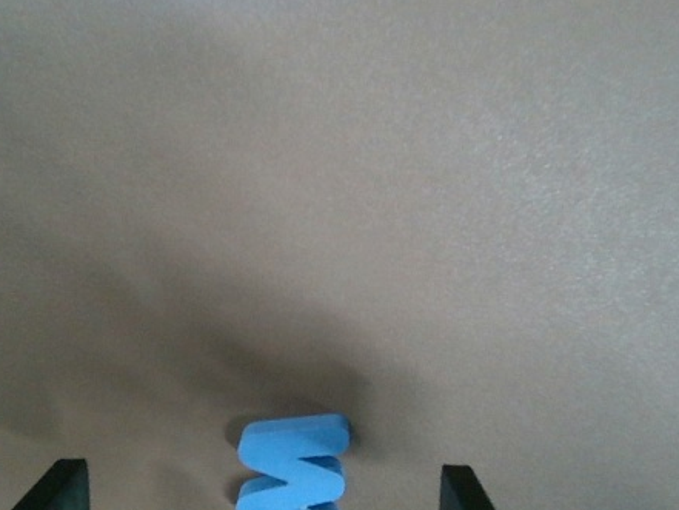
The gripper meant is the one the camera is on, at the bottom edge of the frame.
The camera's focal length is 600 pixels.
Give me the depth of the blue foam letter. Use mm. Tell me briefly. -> Depth: 173 mm.
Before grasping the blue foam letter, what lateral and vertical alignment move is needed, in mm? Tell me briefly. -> You'd go 6 mm to the right and 6 mm down.
